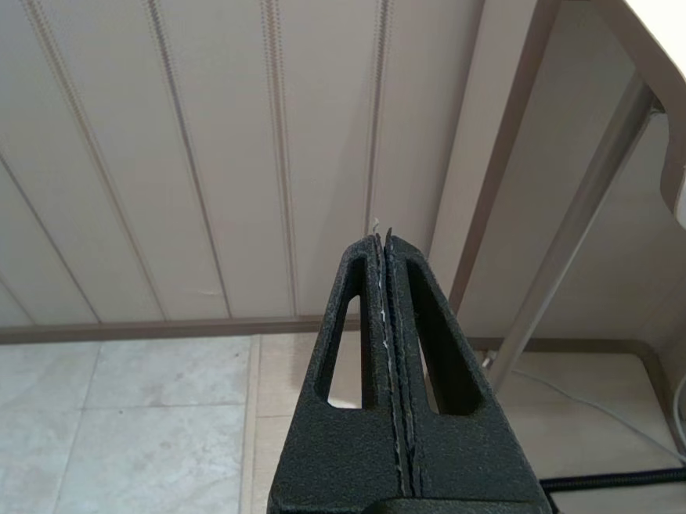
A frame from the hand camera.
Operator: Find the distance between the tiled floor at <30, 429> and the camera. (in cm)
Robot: Depth: 89.1 centimeters.
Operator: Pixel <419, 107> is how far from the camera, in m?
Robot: I'd say 0.621 meters.
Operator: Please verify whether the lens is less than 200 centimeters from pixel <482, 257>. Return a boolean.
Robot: True
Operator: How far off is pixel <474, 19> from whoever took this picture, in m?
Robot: Depth: 0.542 meters.
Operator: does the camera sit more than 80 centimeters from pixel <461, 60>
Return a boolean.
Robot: False
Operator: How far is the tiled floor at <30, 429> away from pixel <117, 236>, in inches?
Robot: The distance is about 16.6 inches.
